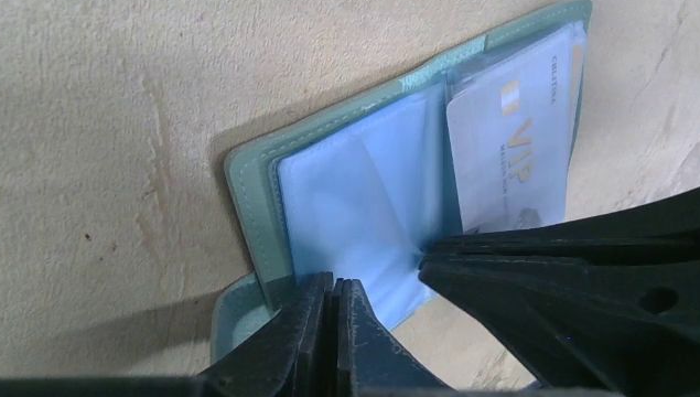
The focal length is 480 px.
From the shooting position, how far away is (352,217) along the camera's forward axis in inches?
6.05

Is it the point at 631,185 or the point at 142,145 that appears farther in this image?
the point at 631,185

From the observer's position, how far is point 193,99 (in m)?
0.111

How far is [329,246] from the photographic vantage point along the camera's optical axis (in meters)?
0.152

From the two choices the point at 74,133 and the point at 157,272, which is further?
the point at 157,272

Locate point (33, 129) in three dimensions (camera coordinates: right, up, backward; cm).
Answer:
(-6.2, 1.3, -9.4)

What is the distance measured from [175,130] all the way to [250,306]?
0.197 ft

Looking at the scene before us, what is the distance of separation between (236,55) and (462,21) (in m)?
0.081

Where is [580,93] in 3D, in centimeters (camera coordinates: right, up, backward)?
(10.6, 4.9, -21.7)

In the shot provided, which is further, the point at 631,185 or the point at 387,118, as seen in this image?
the point at 631,185

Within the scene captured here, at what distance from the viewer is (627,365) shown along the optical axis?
144mm

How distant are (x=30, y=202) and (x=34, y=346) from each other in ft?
0.119

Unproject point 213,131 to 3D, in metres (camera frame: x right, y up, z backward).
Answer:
(-0.033, 0.016, -0.117)

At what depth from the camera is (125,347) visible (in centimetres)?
12.5

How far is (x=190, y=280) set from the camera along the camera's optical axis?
12.9 cm

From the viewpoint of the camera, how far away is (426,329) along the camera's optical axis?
0.220 m

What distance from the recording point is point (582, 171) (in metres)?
0.260

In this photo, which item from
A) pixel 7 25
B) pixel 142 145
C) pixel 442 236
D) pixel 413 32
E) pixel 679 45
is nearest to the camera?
pixel 7 25

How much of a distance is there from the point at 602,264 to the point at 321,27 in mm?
108

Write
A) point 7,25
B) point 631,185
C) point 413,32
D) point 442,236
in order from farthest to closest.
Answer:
point 631,185 > point 442,236 > point 413,32 > point 7,25

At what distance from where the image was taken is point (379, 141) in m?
0.148

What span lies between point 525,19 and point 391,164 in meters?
0.078

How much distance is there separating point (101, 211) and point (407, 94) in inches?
3.63
